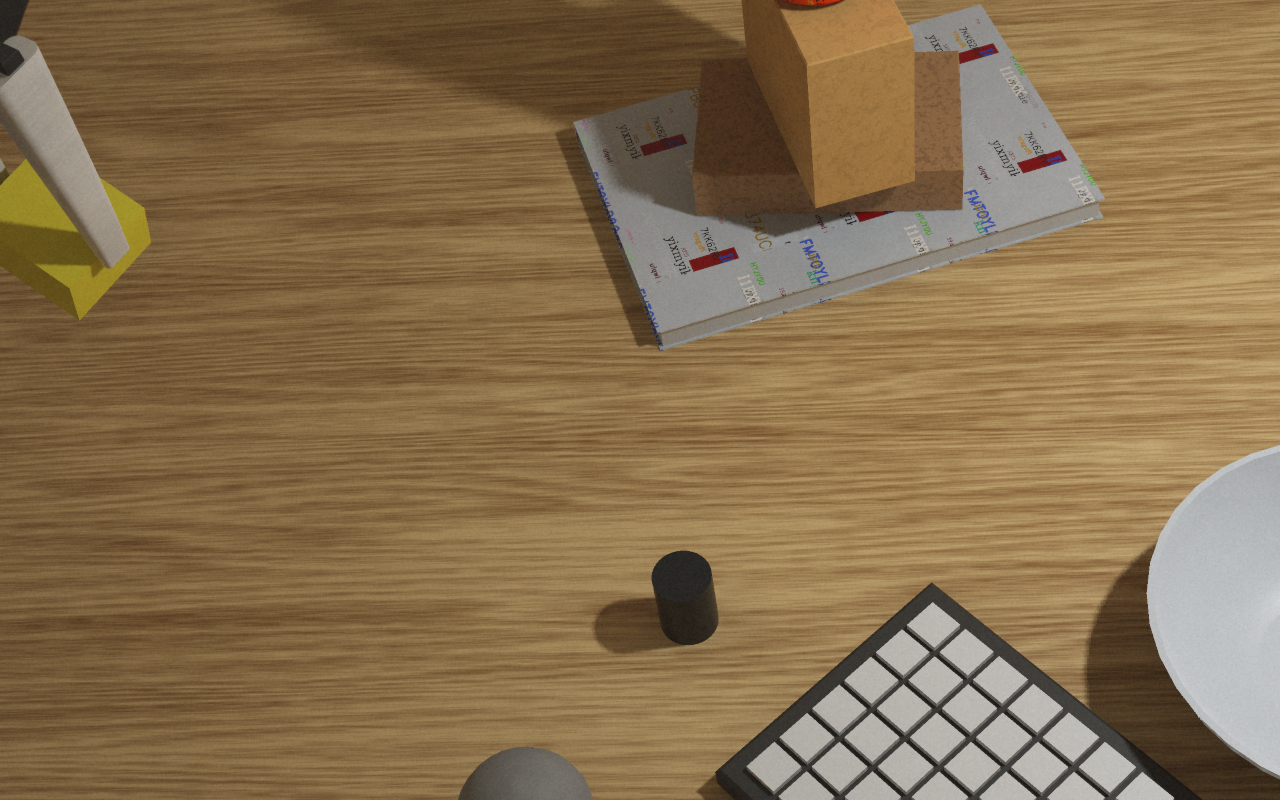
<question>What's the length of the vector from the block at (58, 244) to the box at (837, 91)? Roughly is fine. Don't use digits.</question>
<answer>Three hundred fifty-five millimetres</answer>
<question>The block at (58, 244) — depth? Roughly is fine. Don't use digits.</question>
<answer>Seven hundred sixty-four millimetres</answer>
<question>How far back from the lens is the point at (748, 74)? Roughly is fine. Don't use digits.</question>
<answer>One thousand eight millimetres</answer>
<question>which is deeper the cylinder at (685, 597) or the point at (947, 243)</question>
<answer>The point at (947, 243)</answer>
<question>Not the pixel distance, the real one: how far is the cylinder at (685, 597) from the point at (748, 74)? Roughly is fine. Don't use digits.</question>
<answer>Three hundred eighteen millimetres</answer>
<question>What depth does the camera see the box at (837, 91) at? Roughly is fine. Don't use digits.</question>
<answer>Eight hundred eighty-seven millimetres</answer>
